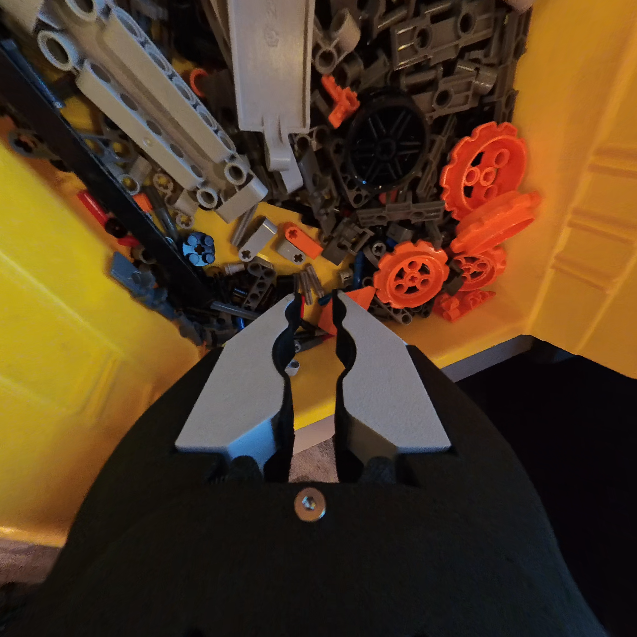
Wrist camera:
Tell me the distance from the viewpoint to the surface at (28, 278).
0.075m

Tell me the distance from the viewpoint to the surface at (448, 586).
0.041m

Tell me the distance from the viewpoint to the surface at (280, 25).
0.075m

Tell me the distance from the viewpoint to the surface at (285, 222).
0.134m

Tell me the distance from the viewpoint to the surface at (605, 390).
0.271m

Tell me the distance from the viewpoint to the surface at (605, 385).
0.273m

